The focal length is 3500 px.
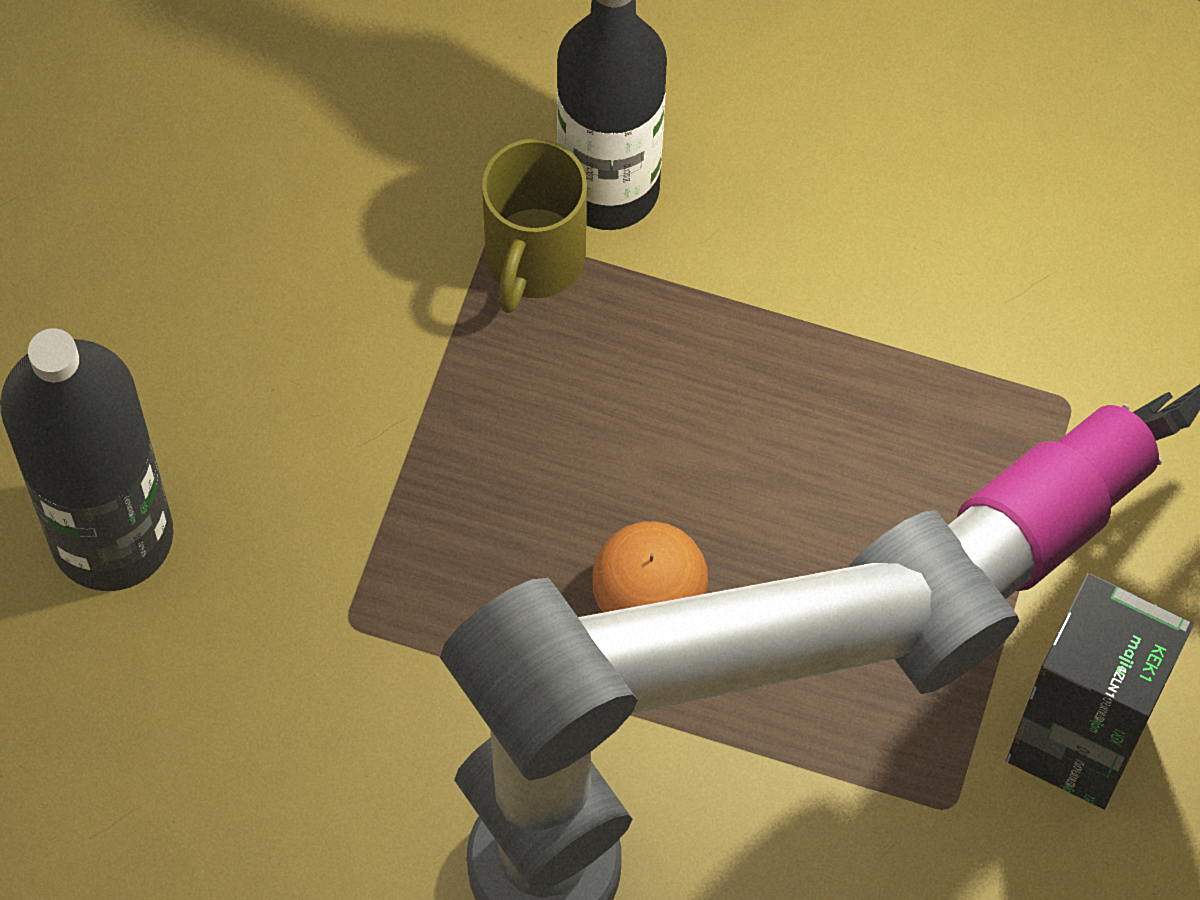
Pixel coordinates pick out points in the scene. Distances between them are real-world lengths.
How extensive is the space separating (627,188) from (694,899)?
51.4 cm

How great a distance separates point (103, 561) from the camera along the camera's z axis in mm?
2404

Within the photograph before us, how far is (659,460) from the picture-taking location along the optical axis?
2.499m

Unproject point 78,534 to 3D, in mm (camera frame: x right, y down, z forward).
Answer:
(-352, 57, 2358)

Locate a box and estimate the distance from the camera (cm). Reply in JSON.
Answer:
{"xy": [1097, 690], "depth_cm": 222.5}

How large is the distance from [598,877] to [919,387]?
1.452ft

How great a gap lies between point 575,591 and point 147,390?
1.130 ft

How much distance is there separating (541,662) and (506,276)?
536mm

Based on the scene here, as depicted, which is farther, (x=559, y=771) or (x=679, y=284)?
(x=679, y=284)

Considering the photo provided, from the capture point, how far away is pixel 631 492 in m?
2.489

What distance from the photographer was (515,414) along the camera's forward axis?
2512 mm

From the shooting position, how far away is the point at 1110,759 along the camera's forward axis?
2.314 m

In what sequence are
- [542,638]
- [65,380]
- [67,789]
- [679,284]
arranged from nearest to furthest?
[542,638]
[65,380]
[67,789]
[679,284]

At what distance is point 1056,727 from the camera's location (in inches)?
90.99

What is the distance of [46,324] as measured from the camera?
8.324 feet

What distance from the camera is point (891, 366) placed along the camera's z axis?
8.300 feet

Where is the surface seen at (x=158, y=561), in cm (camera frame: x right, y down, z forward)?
(-31.0, 7.8, 245.5)

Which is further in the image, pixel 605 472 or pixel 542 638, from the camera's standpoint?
pixel 605 472
